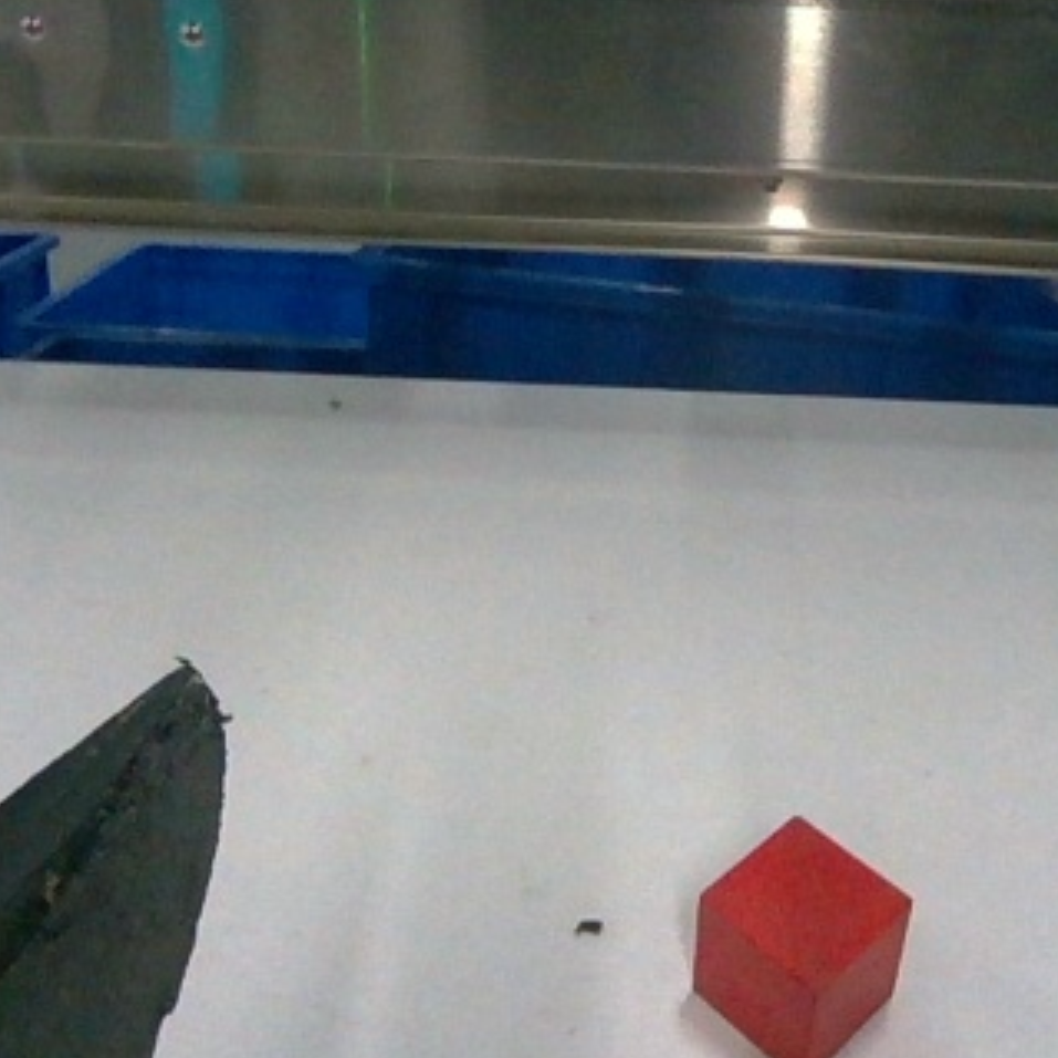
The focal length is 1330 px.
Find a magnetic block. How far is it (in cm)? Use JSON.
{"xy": [800, 946], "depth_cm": 29.4}
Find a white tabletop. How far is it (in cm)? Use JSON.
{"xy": [565, 562], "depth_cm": 46.5}
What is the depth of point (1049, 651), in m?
0.437
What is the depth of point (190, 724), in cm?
9.0
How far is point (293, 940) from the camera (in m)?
0.327
